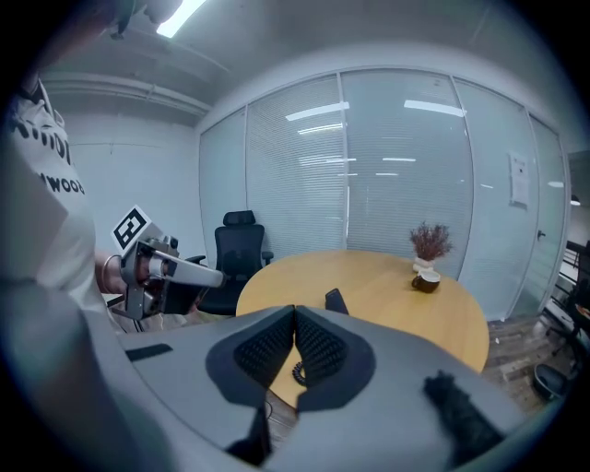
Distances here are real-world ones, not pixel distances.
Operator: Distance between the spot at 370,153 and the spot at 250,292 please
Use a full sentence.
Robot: Measured point to point, the spot at 370,153 and the spot at 250,292 are 48.3 in apart.
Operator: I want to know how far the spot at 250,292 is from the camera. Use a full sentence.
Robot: Along the camera's viewing axis, the spot at 250,292 is 19.6 in out.
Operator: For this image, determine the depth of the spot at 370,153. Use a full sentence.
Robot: Looking through the camera, the spot at 370,153 is about 36.6 in away.
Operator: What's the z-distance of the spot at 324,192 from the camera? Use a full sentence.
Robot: The distance from the camera to the spot at 324,192 is 45.7 in.
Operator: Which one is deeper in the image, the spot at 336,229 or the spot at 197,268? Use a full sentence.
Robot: Of the spot at 197,268 and the spot at 336,229, the more remote from the camera is the spot at 336,229.
